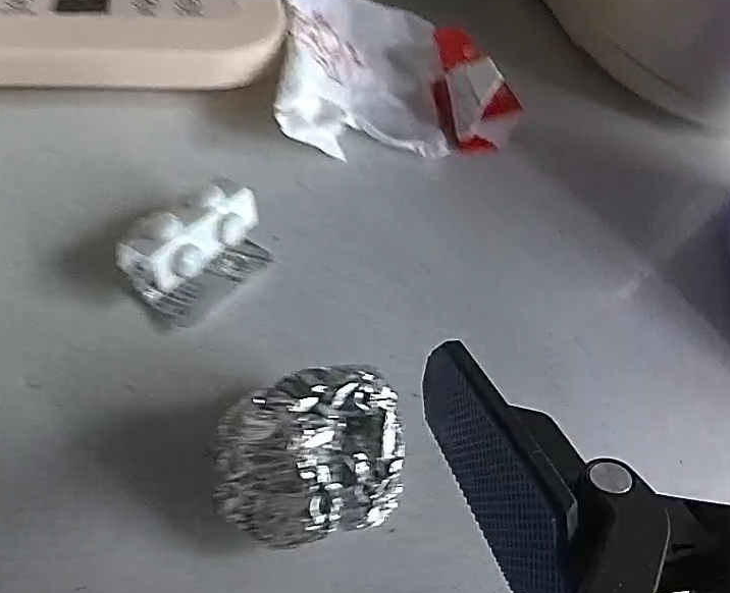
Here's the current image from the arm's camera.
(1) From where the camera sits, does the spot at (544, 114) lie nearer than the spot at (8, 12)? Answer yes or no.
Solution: no
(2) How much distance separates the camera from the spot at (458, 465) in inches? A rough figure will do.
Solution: 4 inches
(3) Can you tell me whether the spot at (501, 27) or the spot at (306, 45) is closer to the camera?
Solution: the spot at (306, 45)
